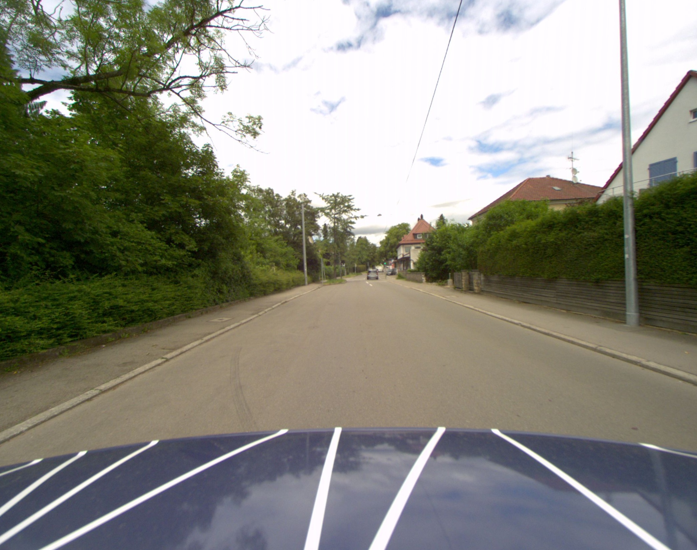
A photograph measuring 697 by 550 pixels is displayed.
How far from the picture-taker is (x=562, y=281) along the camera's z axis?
9.71m

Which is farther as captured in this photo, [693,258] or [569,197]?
[569,197]

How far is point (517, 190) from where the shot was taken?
30674mm

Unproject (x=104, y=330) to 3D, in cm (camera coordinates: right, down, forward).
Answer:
(-563, 128, 686)

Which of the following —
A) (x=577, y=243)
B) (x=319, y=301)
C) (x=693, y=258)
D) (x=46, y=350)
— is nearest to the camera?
(x=46, y=350)

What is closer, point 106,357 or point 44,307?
point 44,307

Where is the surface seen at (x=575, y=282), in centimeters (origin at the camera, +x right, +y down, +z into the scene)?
(650, 21, 903)

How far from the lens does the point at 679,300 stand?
21.6ft

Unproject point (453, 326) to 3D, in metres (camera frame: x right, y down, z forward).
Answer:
(2.94, 1.44, 8.71)

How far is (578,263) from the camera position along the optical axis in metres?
8.80

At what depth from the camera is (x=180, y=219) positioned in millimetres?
11604

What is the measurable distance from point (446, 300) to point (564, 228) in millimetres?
6325

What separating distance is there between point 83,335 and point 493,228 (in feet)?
53.2

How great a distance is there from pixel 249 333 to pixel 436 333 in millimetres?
5105

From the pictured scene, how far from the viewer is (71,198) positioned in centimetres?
577

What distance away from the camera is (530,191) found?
30.6 meters

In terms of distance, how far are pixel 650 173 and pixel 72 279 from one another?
2475 cm

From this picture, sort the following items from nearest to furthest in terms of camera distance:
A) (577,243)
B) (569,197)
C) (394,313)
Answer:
1. (577,243)
2. (394,313)
3. (569,197)

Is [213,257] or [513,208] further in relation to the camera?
[513,208]

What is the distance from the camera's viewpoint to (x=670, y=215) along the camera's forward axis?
20.8 ft

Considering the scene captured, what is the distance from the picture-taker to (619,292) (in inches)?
302

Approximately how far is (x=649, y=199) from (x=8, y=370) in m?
12.6

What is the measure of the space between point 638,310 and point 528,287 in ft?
14.8
